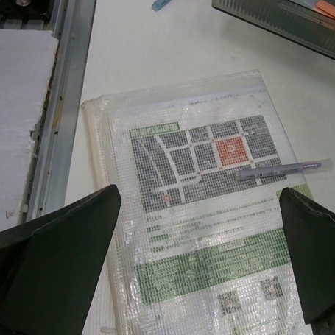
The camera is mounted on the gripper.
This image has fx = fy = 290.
Prompt: Tell me the sideways distance I'd have to cover to line up with the orange-tipped pen seen at x=322, y=10.
Response: right: 0.14 metres

Prompt: I need to center on the purple pen seen at x=281, y=170. Shift left or right?
Response: right

Prompt: Determine whether the pouch seen at x=197, y=270 is within 0.075 metres of the end-effector fingertips.
Response: no

